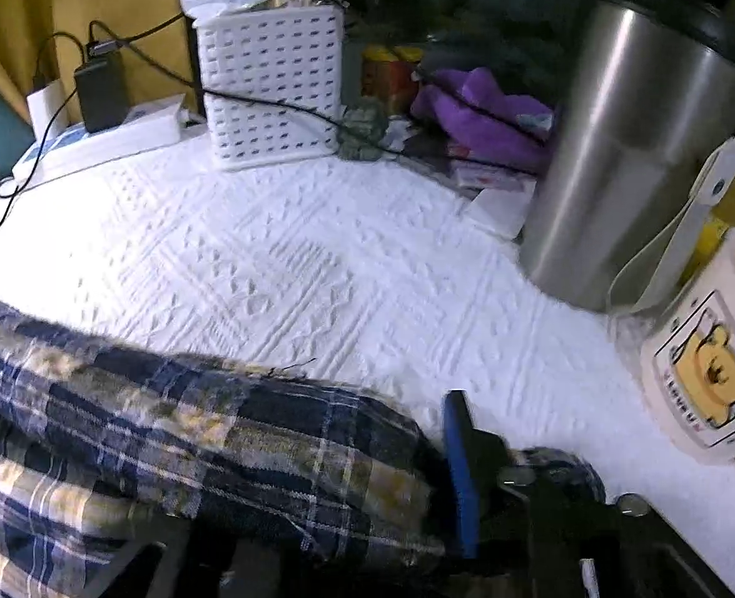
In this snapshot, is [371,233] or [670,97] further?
[371,233]

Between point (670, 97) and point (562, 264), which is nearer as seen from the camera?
point (670, 97)

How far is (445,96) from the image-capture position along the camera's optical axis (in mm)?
252

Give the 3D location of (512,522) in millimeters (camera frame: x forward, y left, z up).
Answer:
(68, -30, -48)

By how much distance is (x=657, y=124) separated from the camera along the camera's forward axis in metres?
0.10

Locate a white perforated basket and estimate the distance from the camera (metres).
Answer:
(273, 91), 0.224 metres

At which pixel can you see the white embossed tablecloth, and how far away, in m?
(310,266), 0.202 m

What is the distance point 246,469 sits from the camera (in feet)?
0.30

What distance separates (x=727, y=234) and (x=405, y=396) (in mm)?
169

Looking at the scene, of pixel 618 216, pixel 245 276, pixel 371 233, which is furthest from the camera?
pixel 371 233

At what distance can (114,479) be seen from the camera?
0.09m

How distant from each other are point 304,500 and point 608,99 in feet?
0.56

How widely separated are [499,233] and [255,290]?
14.3 cm

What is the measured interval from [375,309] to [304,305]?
0.112 feet

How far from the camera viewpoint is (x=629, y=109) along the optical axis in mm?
108

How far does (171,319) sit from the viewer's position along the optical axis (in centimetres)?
17.6

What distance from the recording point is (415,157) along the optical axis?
0.871 feet

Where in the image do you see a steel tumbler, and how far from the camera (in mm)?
[635, 153], 116 mm

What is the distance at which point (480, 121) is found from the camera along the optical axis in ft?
0.74

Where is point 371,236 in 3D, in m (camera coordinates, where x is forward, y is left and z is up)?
(0.219, -0.002, 0.036)
